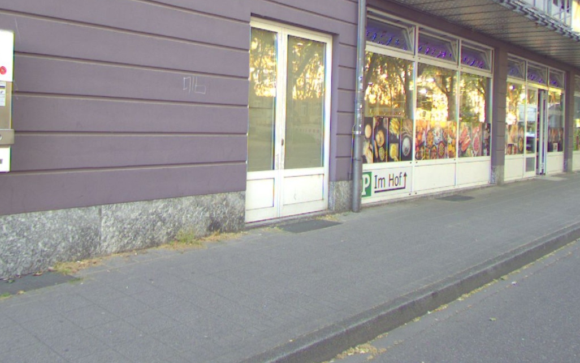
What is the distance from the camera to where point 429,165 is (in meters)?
10.9

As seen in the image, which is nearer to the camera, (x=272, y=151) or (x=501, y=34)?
(x=272, y=151)

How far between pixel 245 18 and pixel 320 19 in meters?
1.57

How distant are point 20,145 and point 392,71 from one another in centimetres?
1730

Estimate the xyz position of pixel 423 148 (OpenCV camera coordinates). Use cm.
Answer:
(233, -60, 1069)

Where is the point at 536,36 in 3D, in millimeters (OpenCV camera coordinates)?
(5331, -3104, 13344)

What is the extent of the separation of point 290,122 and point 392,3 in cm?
304

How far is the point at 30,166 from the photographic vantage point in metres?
4.31

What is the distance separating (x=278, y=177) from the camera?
24.0ft

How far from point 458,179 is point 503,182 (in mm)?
2252

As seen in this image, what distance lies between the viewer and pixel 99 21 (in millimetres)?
4725

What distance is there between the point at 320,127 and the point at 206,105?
98.0 inches

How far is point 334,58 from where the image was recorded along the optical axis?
810 centimetres

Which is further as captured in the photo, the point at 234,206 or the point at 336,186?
the point at 336,186

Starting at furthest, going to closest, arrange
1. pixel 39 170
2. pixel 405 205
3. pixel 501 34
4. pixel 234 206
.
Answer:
pixel 501 34 → pixel 405 205 → pixel 234 206 → pixel 39 170

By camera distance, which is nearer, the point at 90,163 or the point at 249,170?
the point at 90,163

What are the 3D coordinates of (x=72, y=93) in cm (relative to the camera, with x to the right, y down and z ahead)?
(-187, -72, 459)

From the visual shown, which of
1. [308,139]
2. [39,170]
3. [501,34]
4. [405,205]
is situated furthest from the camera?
[501,34]

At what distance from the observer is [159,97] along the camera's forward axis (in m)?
5.43

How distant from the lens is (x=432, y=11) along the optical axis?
10334 mm

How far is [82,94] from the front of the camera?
4.66 meters

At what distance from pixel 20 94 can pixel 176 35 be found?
1.81 meters

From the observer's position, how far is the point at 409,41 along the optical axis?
1023 centimetres
